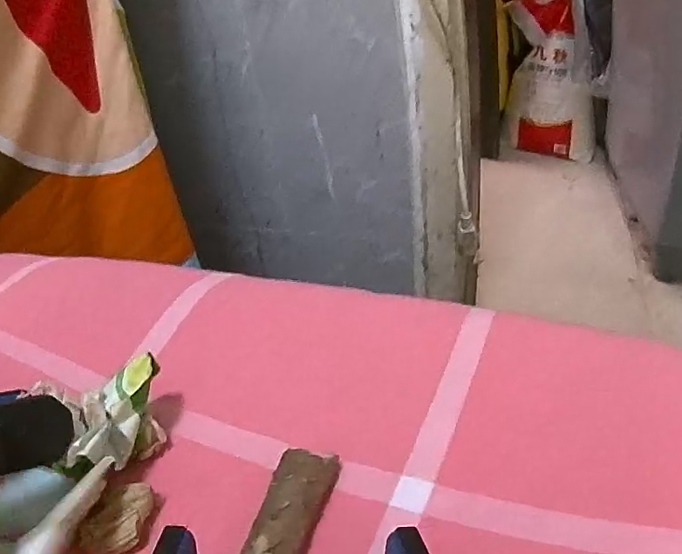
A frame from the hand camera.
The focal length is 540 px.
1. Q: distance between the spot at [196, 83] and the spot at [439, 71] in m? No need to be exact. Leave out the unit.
0.25
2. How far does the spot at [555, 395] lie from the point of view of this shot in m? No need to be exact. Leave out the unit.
0.14
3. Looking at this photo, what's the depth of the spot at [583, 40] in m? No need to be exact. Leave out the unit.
1.12
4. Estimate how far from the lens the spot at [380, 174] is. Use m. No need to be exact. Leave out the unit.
0.55
